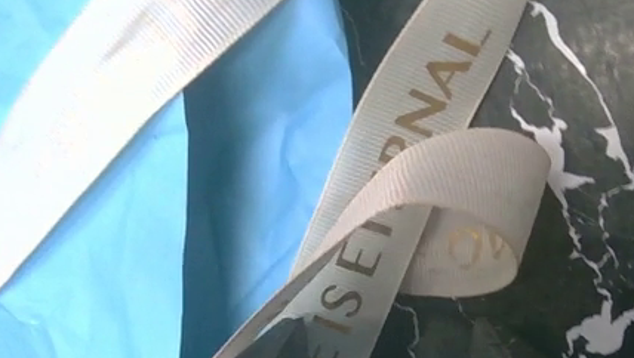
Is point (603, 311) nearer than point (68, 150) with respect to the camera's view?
Yes

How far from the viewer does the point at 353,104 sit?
0.464 ft

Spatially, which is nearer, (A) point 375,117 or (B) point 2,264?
(A) point 375,117

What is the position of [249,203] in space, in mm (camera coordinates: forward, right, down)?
(152, -15, 6)

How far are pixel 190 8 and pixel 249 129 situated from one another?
3.0 centimetres

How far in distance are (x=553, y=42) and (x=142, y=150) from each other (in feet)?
0.295

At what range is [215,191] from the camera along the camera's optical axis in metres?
0.150

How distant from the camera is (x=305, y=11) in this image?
0.137 meters

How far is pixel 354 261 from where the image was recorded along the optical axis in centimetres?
13.6

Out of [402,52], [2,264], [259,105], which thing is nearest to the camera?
[402,52]

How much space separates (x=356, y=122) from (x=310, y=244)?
28mm

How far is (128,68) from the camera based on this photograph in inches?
5.47

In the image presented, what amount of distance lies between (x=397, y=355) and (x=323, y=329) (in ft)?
0.097

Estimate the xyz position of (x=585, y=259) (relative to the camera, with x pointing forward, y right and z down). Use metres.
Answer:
(0.132, 0.058, 0.017)

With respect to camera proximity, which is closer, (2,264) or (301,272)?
(301,272)

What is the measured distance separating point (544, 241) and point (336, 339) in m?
0.052

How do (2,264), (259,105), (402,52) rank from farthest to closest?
(2,264) > (259,105) > (402,52)

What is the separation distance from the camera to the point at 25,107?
0.154m

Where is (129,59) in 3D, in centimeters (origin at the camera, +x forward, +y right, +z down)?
(13.8, -3.7, -2.4)

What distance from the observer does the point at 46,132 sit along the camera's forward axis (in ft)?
0.502

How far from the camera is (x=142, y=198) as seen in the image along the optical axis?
0.478ft

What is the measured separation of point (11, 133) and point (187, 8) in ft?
0.190

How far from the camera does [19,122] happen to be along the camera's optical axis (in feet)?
0.514
